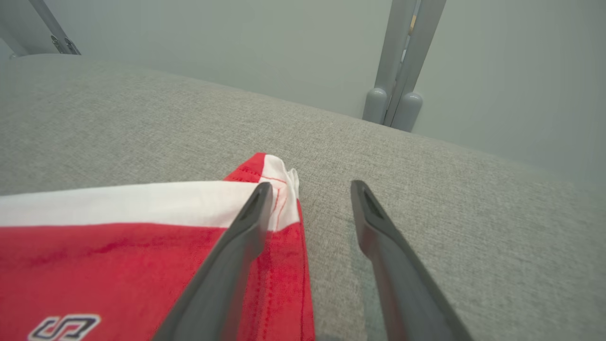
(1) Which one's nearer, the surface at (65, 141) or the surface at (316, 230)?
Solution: surface at (316, 230)
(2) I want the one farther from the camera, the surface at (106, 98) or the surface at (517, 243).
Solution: surface at (106, 98)
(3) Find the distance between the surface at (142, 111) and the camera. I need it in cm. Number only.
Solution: 21.9
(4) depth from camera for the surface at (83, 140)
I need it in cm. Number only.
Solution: 18.5
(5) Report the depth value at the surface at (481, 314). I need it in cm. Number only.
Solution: 10.6
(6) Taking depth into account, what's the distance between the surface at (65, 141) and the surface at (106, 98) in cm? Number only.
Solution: 7.3
